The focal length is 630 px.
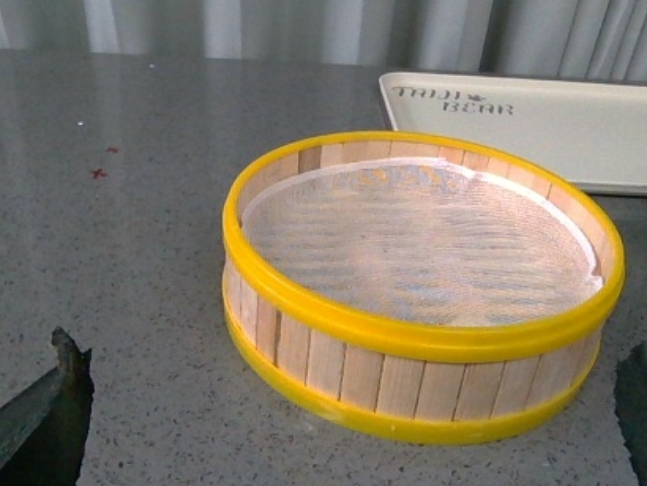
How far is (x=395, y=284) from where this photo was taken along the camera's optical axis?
0.357 m

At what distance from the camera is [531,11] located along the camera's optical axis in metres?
0.774

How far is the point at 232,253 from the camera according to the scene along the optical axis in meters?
0.316

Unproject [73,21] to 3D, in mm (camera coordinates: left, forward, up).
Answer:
(317, 780, 281)

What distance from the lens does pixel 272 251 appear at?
14.62 inches

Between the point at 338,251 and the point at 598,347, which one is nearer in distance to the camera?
the point at 598,347

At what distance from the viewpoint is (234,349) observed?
1.123ft

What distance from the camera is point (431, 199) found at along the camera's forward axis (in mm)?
442

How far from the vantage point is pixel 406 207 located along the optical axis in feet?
1.420

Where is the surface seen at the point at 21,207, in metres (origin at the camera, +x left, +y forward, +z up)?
(0.223, 0.452, 0.026)

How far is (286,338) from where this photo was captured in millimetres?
297

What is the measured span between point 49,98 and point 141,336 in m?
0.406

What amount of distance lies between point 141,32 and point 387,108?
341mm

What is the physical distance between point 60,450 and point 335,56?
2.526ft

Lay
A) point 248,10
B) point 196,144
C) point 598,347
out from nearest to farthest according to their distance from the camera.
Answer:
point 598,347 < point 196,144 < point 248,10

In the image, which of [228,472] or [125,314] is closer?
[228,472]

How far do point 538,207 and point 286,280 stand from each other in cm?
20.4

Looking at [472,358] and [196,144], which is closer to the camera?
[472,358]

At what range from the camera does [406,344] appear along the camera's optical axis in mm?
268

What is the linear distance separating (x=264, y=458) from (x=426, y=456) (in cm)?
7.5

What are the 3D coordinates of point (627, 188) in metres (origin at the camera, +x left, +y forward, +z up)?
(-0.253, 0.538, 0.045)

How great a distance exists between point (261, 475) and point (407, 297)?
0.126m

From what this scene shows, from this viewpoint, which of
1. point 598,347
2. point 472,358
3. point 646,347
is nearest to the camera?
point 472,358
